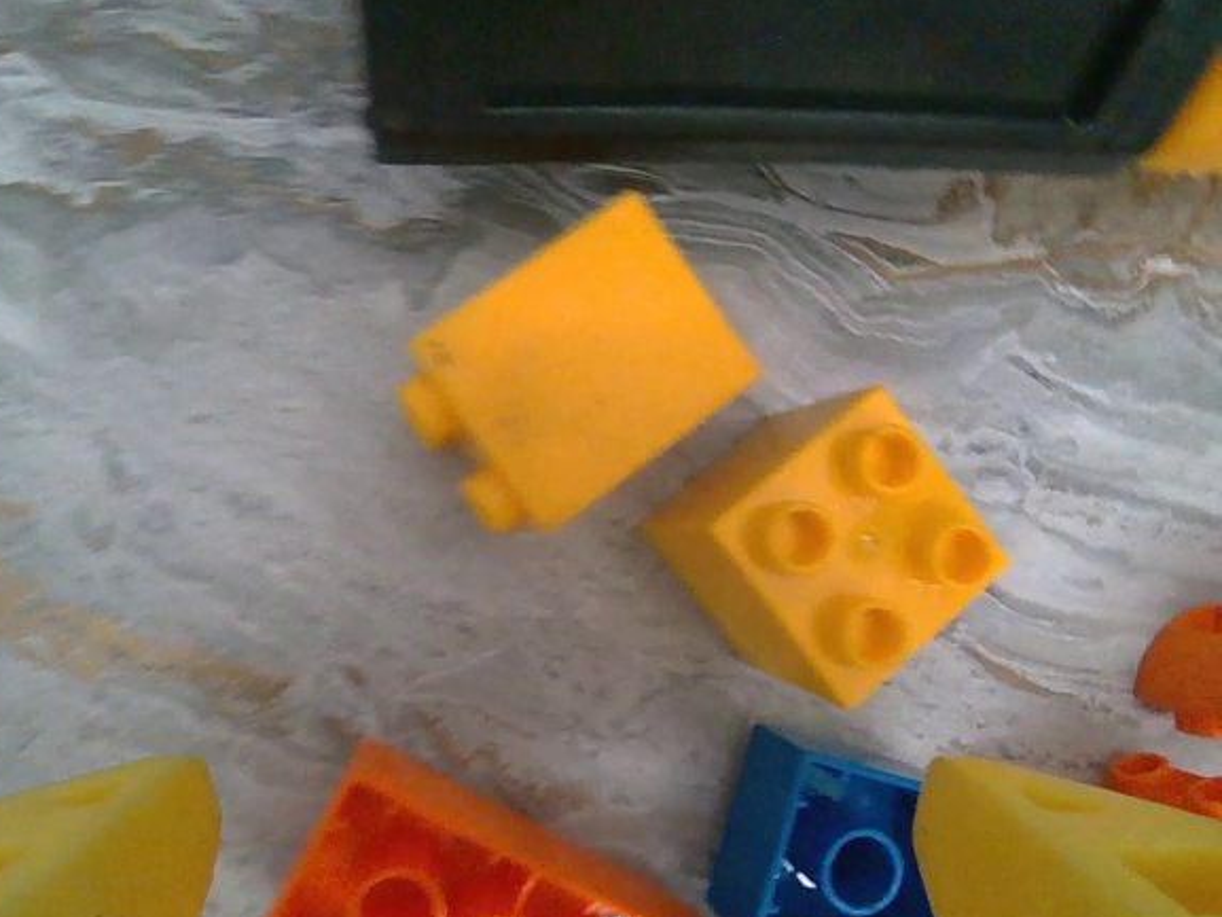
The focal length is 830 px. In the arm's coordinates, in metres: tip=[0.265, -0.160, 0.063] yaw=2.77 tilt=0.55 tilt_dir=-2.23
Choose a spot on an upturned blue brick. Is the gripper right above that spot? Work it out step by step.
Upturned blue brick: pixel (820, 873)
Going straight down, the gripper lands at: (517, 721)
Error right in the image ≈ 0.045 m
Error up in the image ≈ -0.021 m
Image right, in the arm's axes = (cos(yaw), sin(yaw)) = (cos(2.77), sin(2.77)) = (-0.932, 0.363)
Image up, in the arm's axes = (-sin(yaw), cos(yaw)) = (-0.363, -0.932)
Move = error right · image right + error up · image up = 0.045 · (-0.932, 0.363) + (-0.021) · (-0.363, -0.932) = (-0.034, 0.036) m
New position = tip + move = (0.265, -0.160) + (-0.034, 0.036) = (0.231, -0.124) m
Length of the move = √((-0.034)² + 0.036²) = 0.050 m
Lined up (within 0.02 m)? 0.050 ≥ 0.02, so no
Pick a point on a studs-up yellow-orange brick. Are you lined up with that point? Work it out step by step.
Studs-up yellow-orange brick: pixel (831, 538)
Going straight down, the gripper lands at: (517, 721)
Error right in the image ≈ 0.036 m
Error up in the image ≈ 0.030 m
Image right, in the arm's axes = (cos(yaw), sin(yaw)) = (cos(2.77), sin(2.77)) = (-0.932, 0.363)
Image up, in the arm's axes = (-sin(yaw), cos(yaw)) = (-0.363, -0.932)
Move = error right · image right + error up · image up = 0.036 · (-0.932, 0.363) + 0.030 · (-0.363, -0.932) = (-0.044, -0.015) m
New position = tip + move = (0.265, -0.160) + (-0.044, -0.015) = (0.221, -0.175) m
Length of the move = √((-0.044)² + (-0.015)²) = 0.046 m
Lined up (within 0.02 m)? 0.046 ≥ 0.02, so no
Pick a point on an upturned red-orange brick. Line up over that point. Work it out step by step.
Upturned red-orange brick: pixel (492, 905)
Going straight down, the gripper lands at: (517, 721)
Error right in the image ≈ -0.006 m
Error up in the image ≈ -0.024 m
Image right, in the arm's axes = (cos(yaw), sin(yaw)) = (cos(2.77), sin(2.77)) = (-0.932, 0.363)
Image up, in the arm's axes = (-sin(yaw), cos(yaw)) = (-0.363, -0.932)
Move = error right · image right + error up · image up = -0.006 · (-0.932, 0.363) + (-0.024) · (-0.363, -0.932) = (0.014, 0.020) m
New position = tip + move = (0.265, -0.160) + (0.014, 0.020) = (0.279, -0.140) m
Length of the move = √(0.014² + 0.020²) = 0.024 m
Lined up before the move (within 0.02 m)? 0.024 ≥ 0.02, so no
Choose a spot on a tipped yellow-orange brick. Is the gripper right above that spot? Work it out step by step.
Tipped yellow-orange brick: pixel (577, 365)
Going straight down, the gripper lands at: (517, 721)
Error right in the image ≈ 0.005 m
Error up in the image ≈ 0.053 m
Image right, in the arm's axes = (cos(yaw), sin(yaw)) = (cos(2.77), sin(2.77)) = (-0.932, 0.363)
Image up, in the arm's axes = (-sin(yaw), cos(yaw)) = (-0.363, -0.932)
Move = error right · image right + error up · image up = 0.005 · (-0.932, 0.363) + 0.053 · (-0.363, -0.932) = (-0.024, -0.048) m
New position = tip + move = (0.265, -0.160) + (-0.024, -0.048) = (0.241, -0.208) m
Length of the move = √((-0.024)² + (-0.048)²) = 0.054 m
Lined up (within 0.02 m)? 0.054 ≥ 0.02, so no
